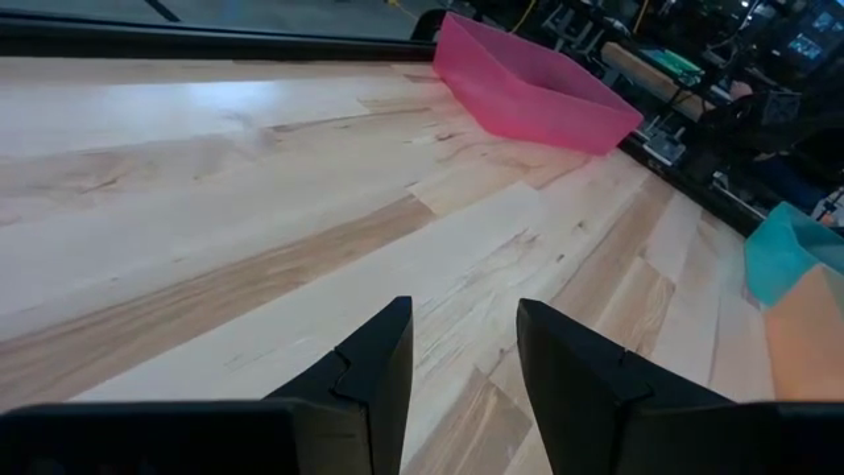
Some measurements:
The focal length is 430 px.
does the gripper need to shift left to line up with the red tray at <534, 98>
No
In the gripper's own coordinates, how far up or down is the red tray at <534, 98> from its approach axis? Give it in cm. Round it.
Up: 4 centimeters
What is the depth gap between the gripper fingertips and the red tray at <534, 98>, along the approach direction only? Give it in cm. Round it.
39 centimeters
